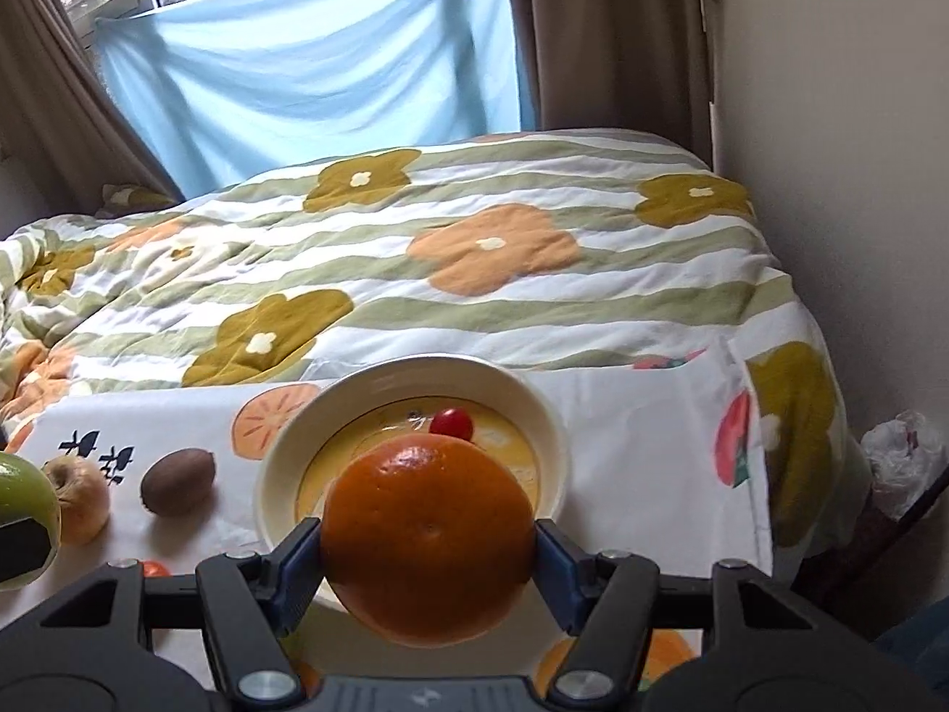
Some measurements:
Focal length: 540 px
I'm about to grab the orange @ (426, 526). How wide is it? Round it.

5 cm.

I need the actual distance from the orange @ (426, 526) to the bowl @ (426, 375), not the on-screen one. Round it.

29 cm.

